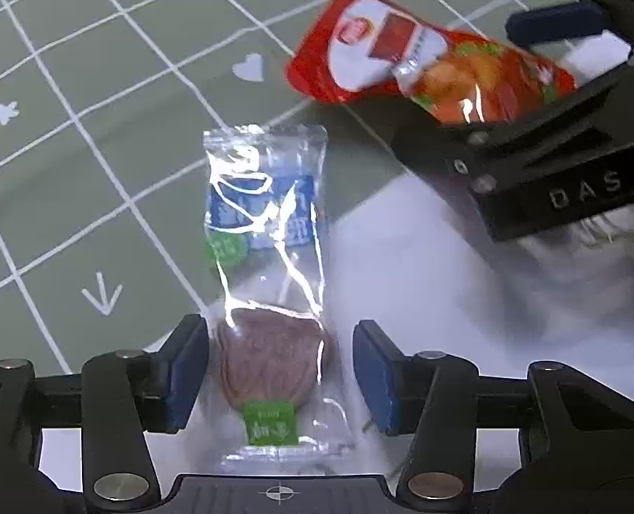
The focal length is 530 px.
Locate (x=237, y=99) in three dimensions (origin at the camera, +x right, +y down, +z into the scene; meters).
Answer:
(-0.033, -0.065, 0.209)

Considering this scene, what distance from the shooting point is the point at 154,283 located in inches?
6.80

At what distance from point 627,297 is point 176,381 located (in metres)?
0.177

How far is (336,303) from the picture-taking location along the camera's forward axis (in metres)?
0.177

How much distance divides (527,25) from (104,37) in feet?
0.670

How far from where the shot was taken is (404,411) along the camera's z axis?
0.102 meters

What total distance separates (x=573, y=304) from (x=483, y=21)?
156 mm

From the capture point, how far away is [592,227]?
0.202 metres

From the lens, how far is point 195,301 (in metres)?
0.172

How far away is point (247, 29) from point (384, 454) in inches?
7.42

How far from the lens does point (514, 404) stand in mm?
92

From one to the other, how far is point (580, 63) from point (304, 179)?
18.3 cm

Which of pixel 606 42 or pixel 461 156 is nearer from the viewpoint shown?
pixel 461 156

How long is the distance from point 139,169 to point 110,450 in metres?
0.141

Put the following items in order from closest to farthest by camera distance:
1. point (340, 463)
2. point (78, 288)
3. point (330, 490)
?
point (330, 490) → point (340, 463) → point (78, 288)

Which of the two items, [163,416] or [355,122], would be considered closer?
[163,416]

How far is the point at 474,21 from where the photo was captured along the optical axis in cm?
25.1

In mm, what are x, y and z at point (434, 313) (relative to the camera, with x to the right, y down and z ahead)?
(41, 20, 180)

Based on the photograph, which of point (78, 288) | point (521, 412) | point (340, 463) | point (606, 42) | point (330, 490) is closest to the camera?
point (330, 490)

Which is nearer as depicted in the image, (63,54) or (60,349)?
(60,349)

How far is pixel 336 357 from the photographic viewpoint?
0.527 feet

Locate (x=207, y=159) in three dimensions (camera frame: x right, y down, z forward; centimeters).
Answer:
(-4.0, -3.5, 18.8)

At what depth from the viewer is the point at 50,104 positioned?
0.198 m
